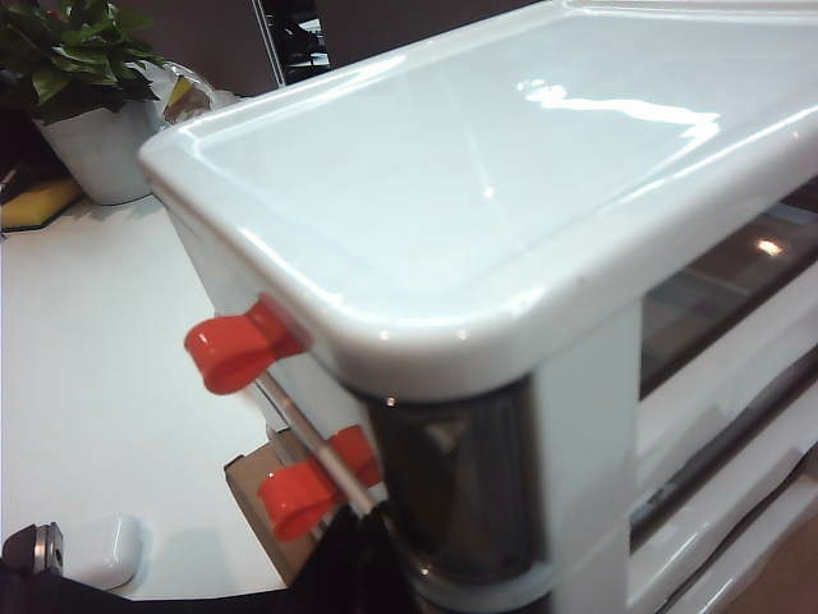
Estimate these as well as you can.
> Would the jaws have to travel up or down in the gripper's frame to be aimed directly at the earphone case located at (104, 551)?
down
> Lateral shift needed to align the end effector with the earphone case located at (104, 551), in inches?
6.7 in to the left
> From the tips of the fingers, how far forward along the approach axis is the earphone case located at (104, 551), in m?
0.143 m
